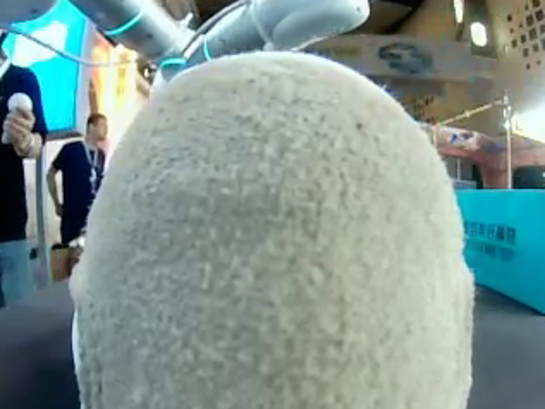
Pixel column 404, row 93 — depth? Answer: Approx. 6304 millimeters.
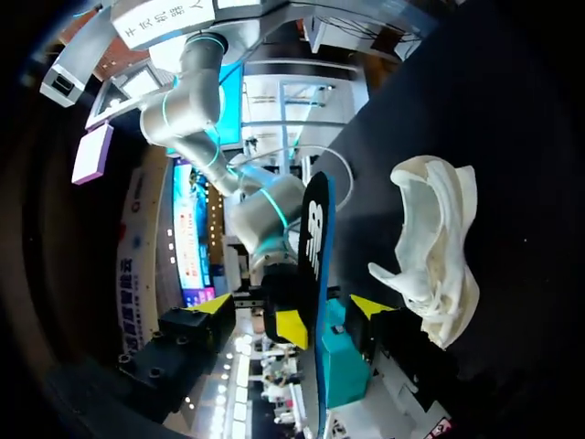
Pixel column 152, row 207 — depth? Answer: Approx. 4439 millimeters.
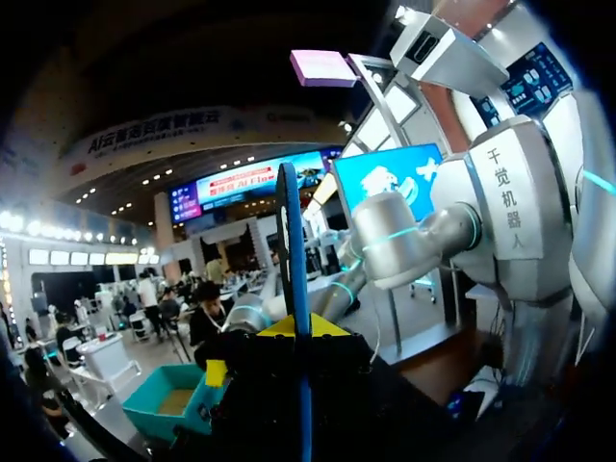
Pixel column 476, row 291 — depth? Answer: Approx. 818 millimeters.
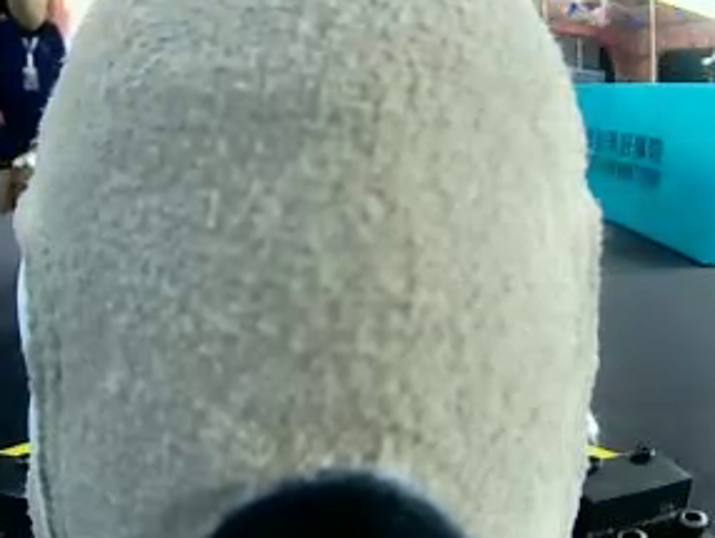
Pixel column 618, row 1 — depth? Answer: Approx. 5034 millimeters.
